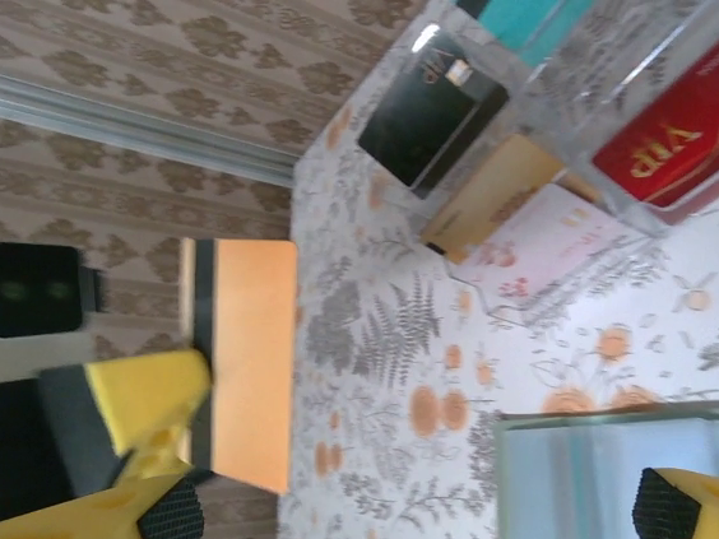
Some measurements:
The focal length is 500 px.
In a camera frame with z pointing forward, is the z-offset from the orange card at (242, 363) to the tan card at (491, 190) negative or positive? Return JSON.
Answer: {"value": "positive"}
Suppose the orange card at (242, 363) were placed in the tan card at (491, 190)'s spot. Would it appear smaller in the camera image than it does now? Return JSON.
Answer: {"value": "yes"}
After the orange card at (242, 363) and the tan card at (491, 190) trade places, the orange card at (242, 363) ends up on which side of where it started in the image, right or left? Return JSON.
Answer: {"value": "right"}
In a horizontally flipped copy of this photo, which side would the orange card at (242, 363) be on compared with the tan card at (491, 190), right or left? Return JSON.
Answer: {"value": "right"}
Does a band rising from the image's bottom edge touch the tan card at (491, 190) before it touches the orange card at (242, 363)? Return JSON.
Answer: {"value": "no"}
